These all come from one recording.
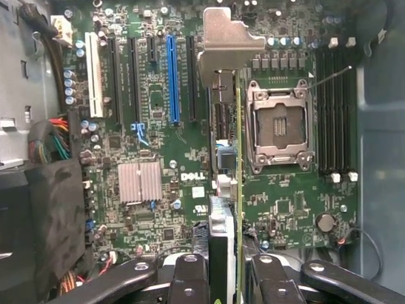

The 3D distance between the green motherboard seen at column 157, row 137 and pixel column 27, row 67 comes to 13.6 centimeters.
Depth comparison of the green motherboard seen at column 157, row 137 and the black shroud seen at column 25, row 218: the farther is the green motherboard.
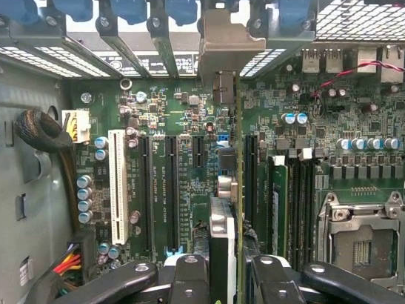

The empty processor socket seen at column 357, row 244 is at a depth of 23.9 centimeters.
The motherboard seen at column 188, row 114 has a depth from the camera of 22.8 centimeters.
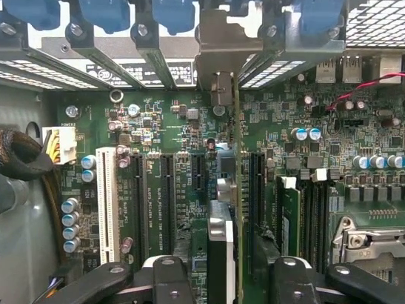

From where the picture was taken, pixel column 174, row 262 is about 10.6 centimeters away.
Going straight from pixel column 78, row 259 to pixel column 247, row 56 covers 18.0 centimeters.
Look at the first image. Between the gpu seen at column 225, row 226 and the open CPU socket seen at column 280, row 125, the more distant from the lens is the open CPU socket.
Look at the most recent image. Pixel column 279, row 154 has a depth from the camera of 20.6 centimeters.
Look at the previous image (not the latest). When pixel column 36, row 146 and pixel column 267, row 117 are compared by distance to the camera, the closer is pixel column 36, row 146.
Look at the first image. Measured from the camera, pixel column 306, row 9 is 31.6 centimeters away.
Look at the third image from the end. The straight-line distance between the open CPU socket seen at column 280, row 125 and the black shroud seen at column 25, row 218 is 25.3 centimeters.
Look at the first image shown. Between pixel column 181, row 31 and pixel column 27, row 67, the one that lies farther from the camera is pixel column 181, row 31.
